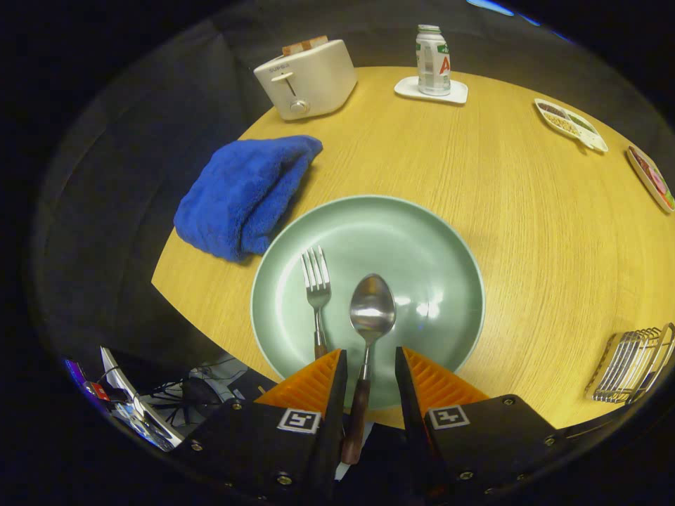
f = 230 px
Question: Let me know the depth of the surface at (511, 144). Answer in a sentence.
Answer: As far as I can tell, the surface at (511, 144) is 0.221 m from the camera.

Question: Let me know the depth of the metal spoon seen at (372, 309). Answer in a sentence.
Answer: As far as I can tell, the metal spoon seen at (372, 309) is 0.178 m from the camera.

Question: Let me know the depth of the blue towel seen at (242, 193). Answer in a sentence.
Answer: As far as I can tell, the blue towel seen at (242, 193) is 0.212 m from the camera.

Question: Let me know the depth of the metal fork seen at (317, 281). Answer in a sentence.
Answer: As far as I can tell, the metal fork seen at (317, 281) is 0.214 m from the camera.

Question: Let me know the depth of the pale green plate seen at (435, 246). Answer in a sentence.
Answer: As far as I can tell, the pale green plate seen at (435, 246) is 0.185 m from the camera.

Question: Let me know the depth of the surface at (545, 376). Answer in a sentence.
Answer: As far as I can tell, the surface at (545, 376) is 0.117 m from the camera.

